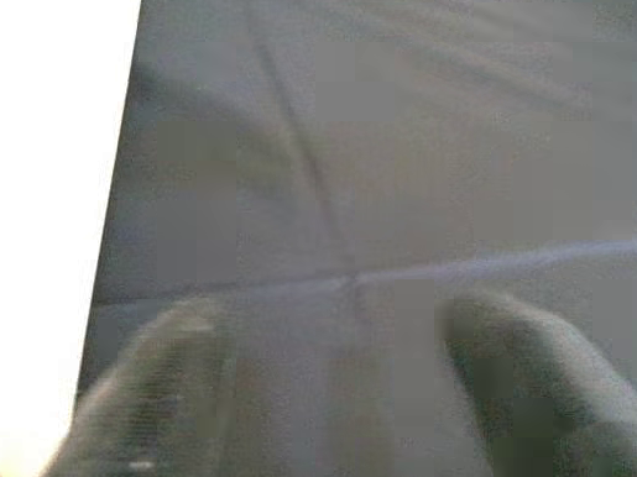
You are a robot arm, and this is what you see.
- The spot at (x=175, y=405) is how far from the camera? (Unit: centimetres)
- 6.7 centimeters
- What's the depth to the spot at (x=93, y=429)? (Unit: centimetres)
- 6.2 centimeters
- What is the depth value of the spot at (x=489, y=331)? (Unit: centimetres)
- 8.1 centimeters
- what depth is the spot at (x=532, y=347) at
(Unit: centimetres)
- 7.2 centimeters
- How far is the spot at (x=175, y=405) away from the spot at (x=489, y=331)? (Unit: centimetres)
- 4.9 centimeters
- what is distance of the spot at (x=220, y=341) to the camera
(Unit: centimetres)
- 8.8 centimeters
